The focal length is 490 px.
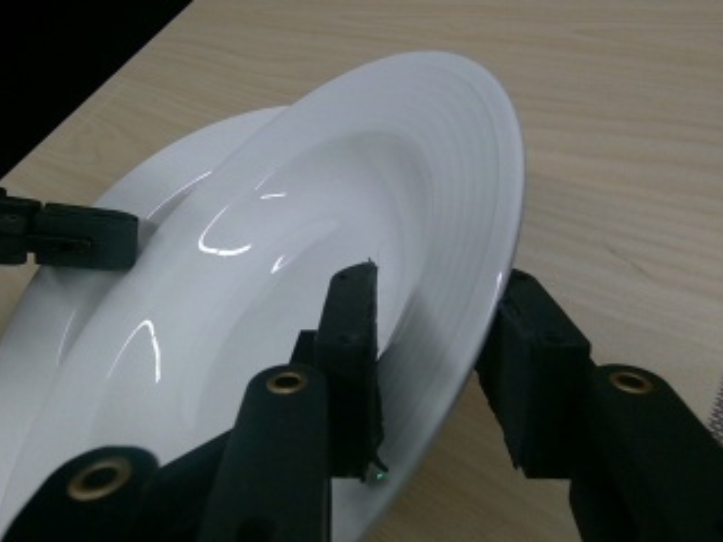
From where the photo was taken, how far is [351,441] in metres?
0.076

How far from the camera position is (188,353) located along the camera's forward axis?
206mm

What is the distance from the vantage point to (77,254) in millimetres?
226

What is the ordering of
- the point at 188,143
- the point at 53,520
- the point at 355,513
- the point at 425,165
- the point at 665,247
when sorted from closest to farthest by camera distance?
1. the point at 53,520
2. the point at 355,513
3. the point at 425,165
4. the point at 665,247
5. the point at 188,143

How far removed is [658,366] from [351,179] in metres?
0.132

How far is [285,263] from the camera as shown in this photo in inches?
8.10

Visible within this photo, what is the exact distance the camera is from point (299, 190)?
21.3 cm

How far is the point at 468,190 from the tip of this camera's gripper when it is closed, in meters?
0.027

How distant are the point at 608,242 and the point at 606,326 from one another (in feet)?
0.126

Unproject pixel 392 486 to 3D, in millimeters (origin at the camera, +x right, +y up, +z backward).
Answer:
(5, -34, -78)

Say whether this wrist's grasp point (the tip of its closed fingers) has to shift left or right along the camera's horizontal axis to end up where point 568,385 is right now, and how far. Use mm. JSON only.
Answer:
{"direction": "right", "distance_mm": 17}

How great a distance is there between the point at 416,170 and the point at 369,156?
3.2cm

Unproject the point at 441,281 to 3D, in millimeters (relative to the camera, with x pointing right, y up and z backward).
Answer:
(16, -2, -98)

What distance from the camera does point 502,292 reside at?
86 mm

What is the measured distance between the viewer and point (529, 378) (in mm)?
73

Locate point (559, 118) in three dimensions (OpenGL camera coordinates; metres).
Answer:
(0.100, 0.077, -0.243)

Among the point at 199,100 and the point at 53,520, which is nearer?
the point at 53,520

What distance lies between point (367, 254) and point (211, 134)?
135 millimetres

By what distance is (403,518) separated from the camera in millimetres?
171

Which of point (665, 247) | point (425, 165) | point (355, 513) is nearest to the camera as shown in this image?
point (355, 513)

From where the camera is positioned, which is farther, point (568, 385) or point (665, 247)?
point (665, 247)

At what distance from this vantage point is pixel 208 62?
0.406 m

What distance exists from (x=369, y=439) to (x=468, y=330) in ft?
0.083

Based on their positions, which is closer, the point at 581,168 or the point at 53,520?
the point at 53,520

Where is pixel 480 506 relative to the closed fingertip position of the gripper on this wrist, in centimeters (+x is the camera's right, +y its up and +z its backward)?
(2.6, -7.4, -5.2)

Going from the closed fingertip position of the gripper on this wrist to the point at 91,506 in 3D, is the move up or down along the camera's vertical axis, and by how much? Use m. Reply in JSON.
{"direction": "down", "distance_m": 0.020}
